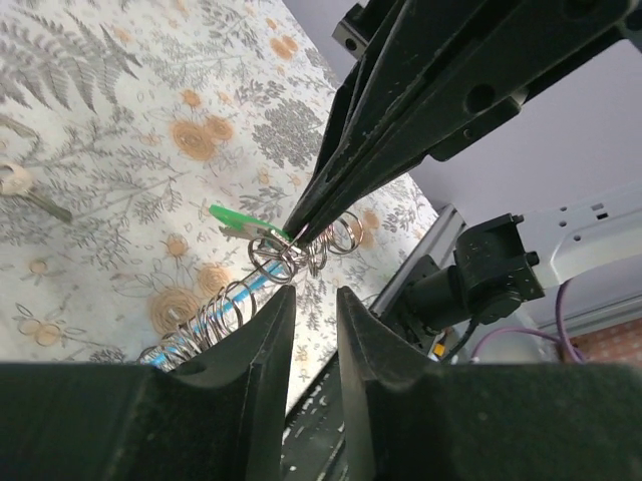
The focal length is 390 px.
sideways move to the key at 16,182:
Left: 7 in.
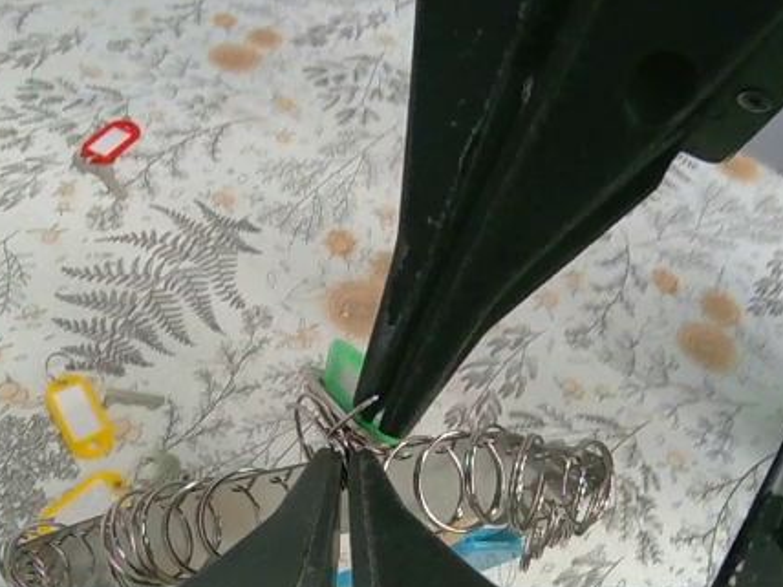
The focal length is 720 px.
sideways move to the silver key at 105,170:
Left: 6 in.
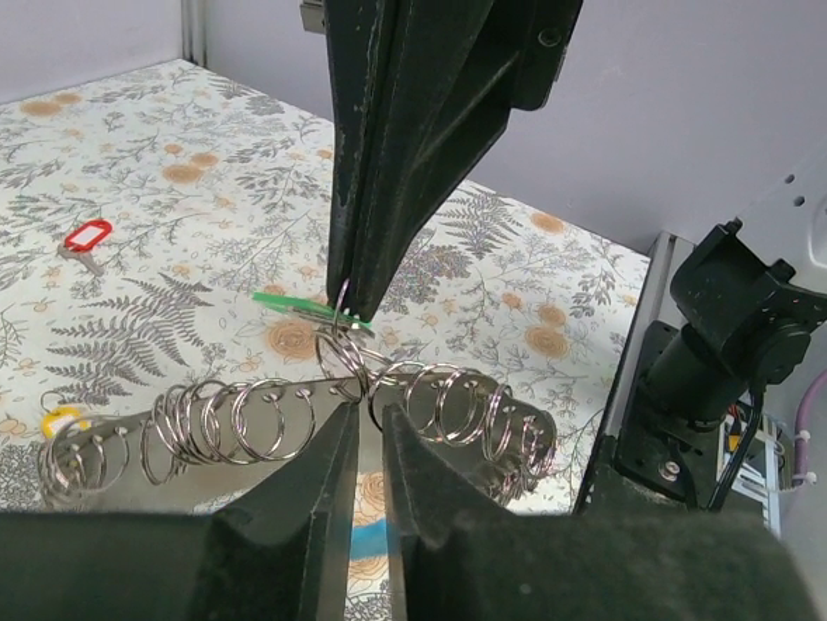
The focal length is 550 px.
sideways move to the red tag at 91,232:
Left: 10 in.
